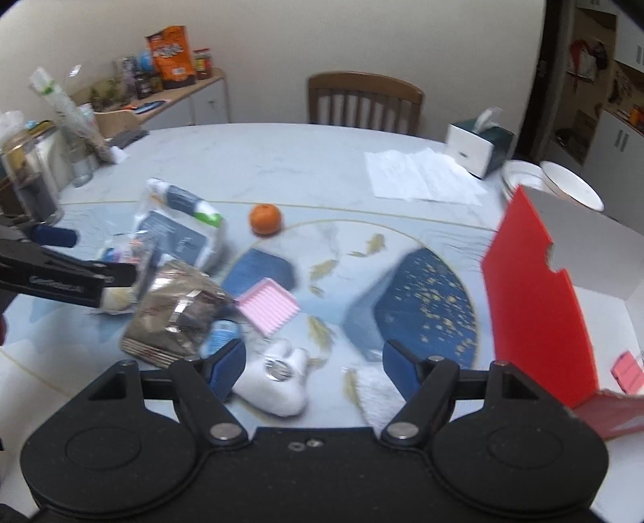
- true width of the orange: 4 cm
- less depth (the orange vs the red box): the red box
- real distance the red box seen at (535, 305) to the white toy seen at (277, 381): 20 cm
